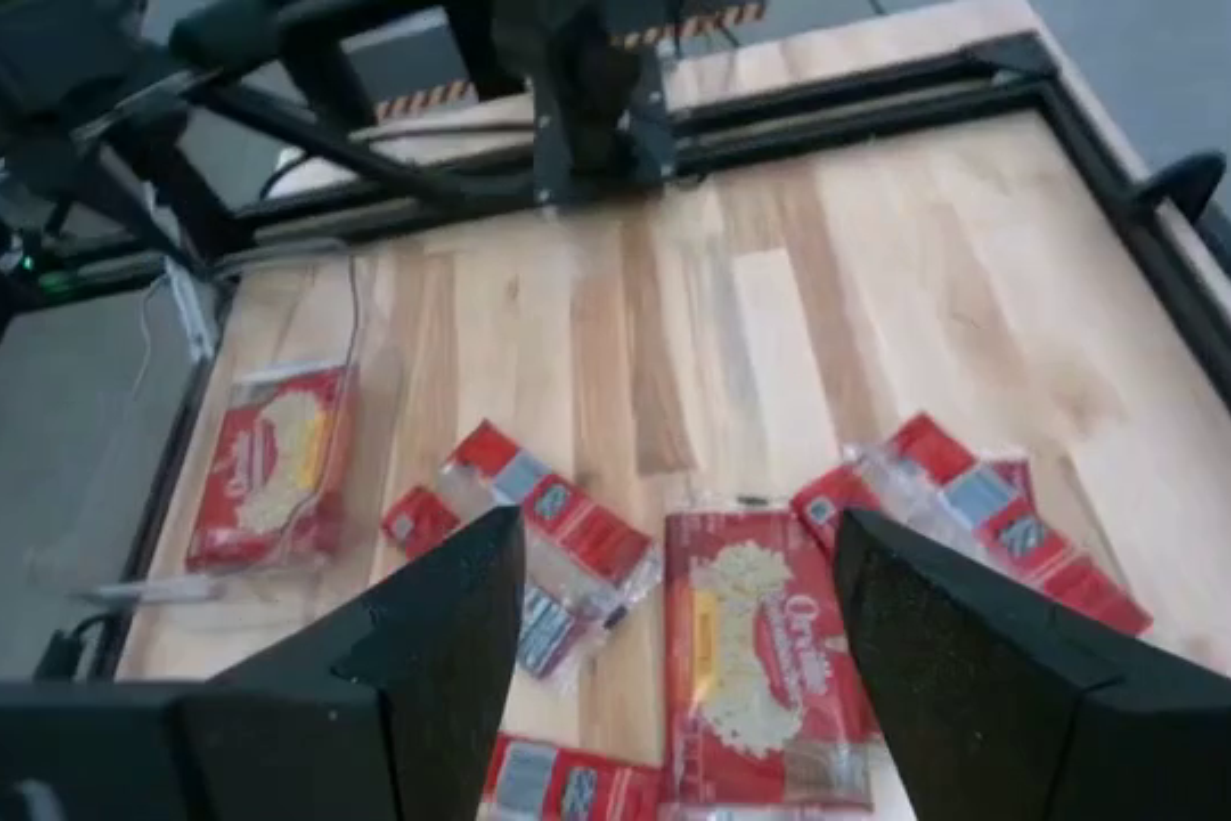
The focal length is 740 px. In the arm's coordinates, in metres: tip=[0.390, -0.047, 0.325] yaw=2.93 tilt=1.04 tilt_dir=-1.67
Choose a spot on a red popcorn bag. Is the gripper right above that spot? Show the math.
Red popcorn bag: at (552, 783)
Where the gripper would land: below the picture
Error right in the picture ≈ -0.109 m
Error up in the picture ≈ 0.035 m
Picture right, in the arm's axes = (cos(yaw), sin(yaw)) = (cos(2.93), sin(2.93)) = (-0.978, 0.210)
Picture up, in the arm's axes = (-sin(yaw), cos(yaw)) = (-0.210, -0.978)
Move = error right * picture right + error up * picture up = -0.109 * (-0.978, 0.210) + 0.035 * (-0.210, -0.978) = (0.099, -0.057) m
New position = tip + move = (0.390, -0.047) + (0.099, -0.057) = (0.489, -0.104) m
Length of the move = sqrt(0.099^2 + (-0.057)^2) = 0.114 m
Lined up (within 0.02 m)? 0.114 >= 0.02, so no
